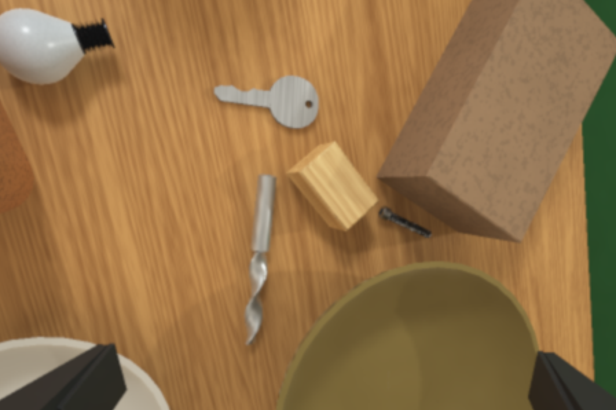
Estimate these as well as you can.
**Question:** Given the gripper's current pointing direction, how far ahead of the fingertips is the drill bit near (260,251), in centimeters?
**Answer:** 10.9 cm or so.

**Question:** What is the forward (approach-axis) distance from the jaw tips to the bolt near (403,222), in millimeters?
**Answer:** Around 147 mm to go.

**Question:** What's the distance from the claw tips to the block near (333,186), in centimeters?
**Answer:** The fingertips are 11.6 cm from the block near (333,186).

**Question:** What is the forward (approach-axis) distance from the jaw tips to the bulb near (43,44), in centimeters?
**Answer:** Roughly 8.9 cm.

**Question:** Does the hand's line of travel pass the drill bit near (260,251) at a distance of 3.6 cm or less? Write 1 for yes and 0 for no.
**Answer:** 0

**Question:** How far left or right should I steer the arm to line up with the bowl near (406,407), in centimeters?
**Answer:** 3.4 cm right, roughly.

